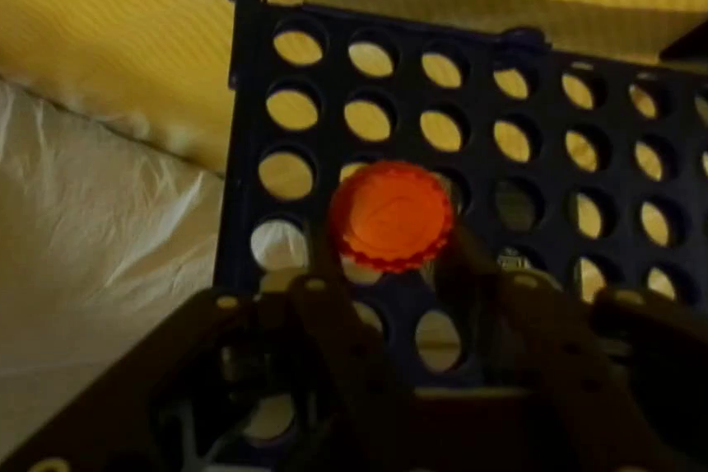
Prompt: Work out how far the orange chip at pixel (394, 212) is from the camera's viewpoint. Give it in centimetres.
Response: 15.1

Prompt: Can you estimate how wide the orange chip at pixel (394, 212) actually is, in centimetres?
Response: 3.2

